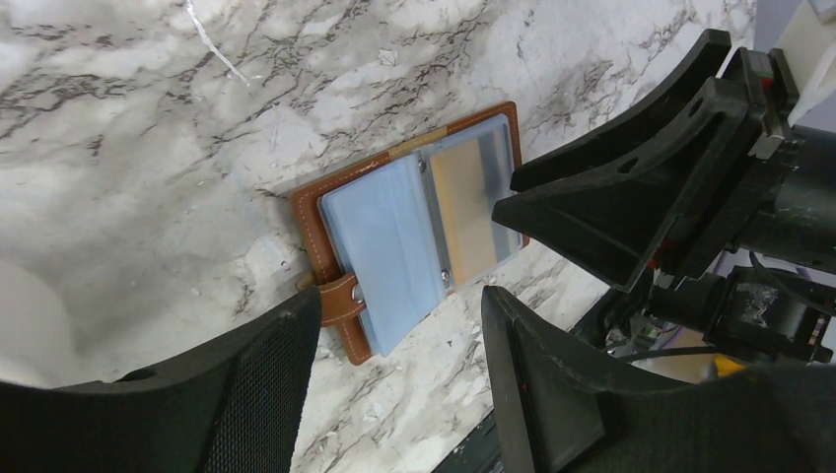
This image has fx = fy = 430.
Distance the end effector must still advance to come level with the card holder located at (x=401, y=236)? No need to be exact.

7 centimeters

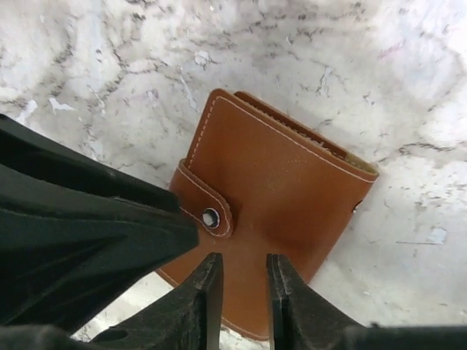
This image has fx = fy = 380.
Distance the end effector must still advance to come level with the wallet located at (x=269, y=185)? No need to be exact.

3 centimeters

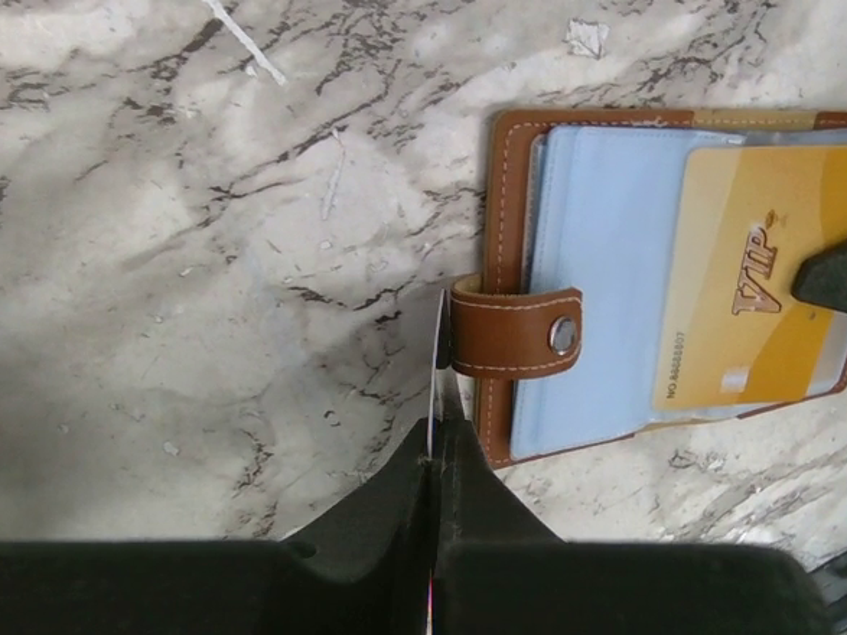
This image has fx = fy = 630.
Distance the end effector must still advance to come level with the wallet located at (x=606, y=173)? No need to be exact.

6 centimeters

